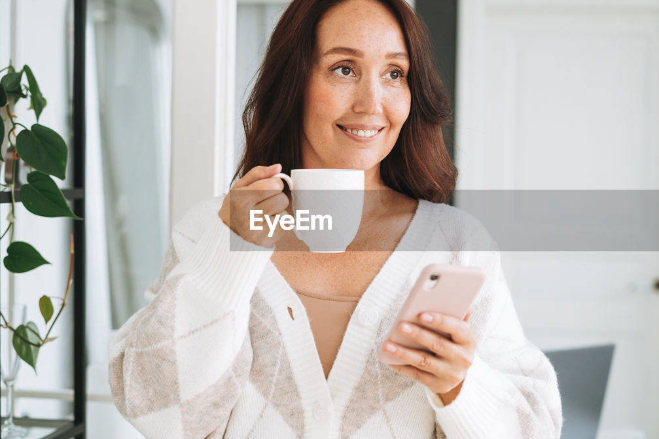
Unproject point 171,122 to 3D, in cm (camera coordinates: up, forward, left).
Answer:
(18, 138, 29)

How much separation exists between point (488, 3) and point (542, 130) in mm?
617

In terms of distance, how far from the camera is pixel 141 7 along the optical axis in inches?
70.5

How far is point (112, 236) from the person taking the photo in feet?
6.11

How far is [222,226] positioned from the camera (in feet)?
3.16

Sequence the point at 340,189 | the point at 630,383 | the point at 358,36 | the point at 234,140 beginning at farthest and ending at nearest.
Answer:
the point at 630,383, the point at 234,140, the point at 358,36, the point at 340,189

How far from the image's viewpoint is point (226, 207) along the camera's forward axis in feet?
3.15

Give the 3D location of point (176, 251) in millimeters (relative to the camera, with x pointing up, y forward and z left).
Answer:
(-47, 1091, 226)

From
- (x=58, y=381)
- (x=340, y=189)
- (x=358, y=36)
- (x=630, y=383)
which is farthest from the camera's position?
(x=630, y=383)

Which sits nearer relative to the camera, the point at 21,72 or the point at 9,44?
the point at 21,72

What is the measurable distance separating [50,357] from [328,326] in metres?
0.92

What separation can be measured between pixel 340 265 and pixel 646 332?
2604mm

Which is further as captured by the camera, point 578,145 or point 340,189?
point 578,145

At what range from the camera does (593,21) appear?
3244 mm

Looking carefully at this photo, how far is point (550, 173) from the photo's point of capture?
3.29m

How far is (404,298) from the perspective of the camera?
105 cm

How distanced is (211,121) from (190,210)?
27 centimetres

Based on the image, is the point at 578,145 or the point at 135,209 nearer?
the point at 135,209

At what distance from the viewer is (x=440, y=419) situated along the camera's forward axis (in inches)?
37.0

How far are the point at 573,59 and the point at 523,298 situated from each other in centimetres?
110

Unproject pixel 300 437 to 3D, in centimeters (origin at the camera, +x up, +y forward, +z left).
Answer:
(-30, 101, 4)

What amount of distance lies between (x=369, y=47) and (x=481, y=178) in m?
2.29

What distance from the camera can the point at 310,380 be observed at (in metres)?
1.01
